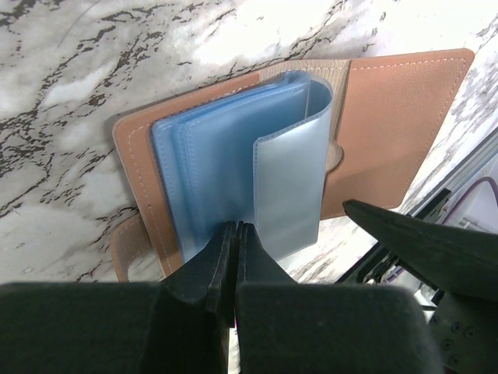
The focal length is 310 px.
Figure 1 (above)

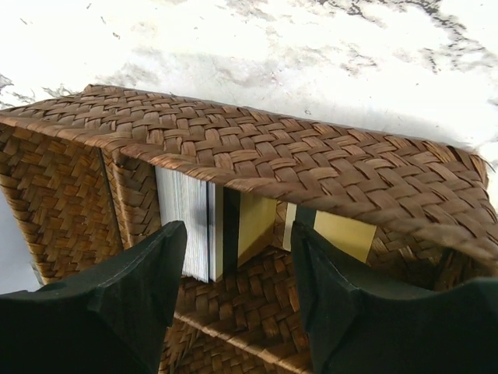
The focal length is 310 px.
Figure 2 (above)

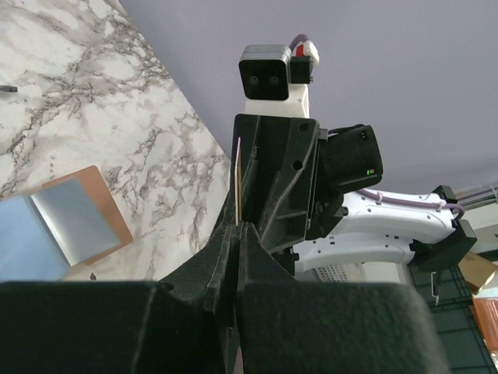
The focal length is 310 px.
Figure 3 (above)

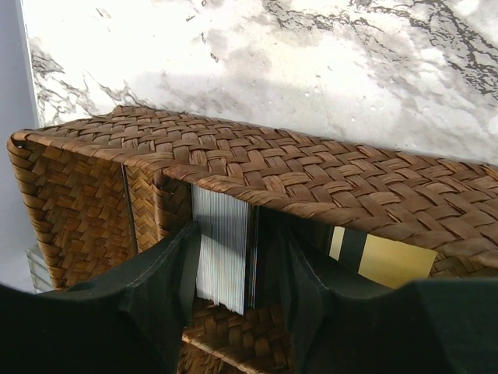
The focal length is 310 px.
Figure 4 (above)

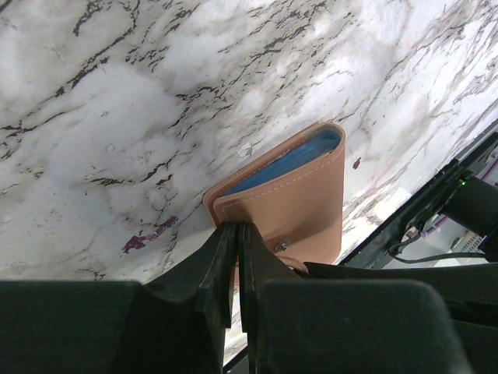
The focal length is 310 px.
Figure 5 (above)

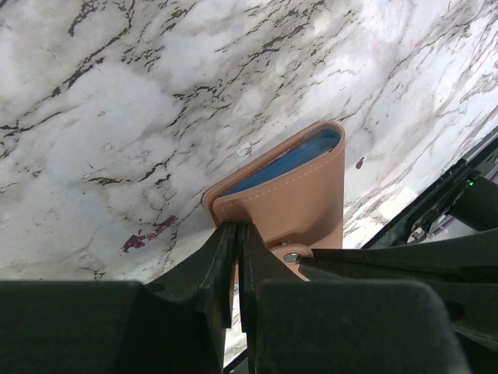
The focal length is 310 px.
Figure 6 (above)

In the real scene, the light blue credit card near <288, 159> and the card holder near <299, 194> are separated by 2 cm, point to point.
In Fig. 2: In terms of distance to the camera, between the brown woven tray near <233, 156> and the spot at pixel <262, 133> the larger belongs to the spot at pixel <262, 133>.
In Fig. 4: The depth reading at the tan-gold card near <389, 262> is 17 cm.
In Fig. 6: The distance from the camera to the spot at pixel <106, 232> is 12 cm.
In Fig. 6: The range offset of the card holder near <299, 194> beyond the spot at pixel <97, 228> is 3 cm.
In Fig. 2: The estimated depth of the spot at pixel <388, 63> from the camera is 14 cm.
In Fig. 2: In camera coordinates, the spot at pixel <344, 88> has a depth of 15 cm.
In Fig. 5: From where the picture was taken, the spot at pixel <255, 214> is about 14 cm away.
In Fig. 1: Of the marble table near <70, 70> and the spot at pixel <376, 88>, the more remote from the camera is the spot at pixel <376, 88>.
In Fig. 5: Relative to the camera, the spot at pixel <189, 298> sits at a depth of 6 cm.
